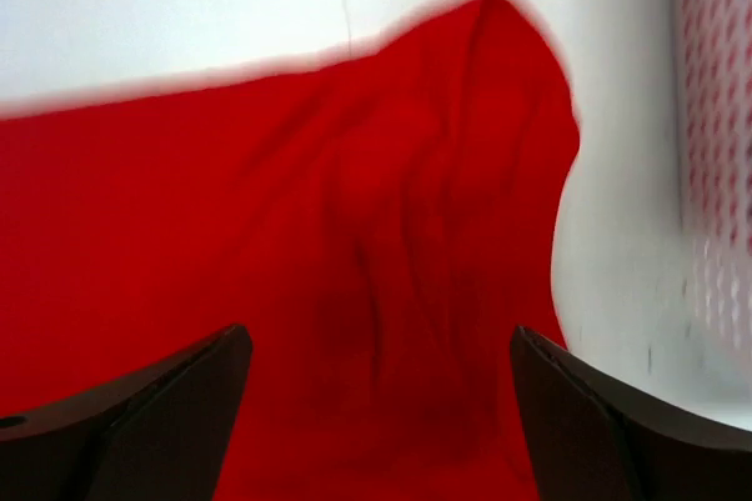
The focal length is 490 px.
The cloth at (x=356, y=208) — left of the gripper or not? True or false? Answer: True.
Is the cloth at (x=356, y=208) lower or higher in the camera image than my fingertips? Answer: Higher.
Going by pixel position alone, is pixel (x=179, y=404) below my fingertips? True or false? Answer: True.
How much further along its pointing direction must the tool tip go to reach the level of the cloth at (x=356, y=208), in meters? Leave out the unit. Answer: 0.088
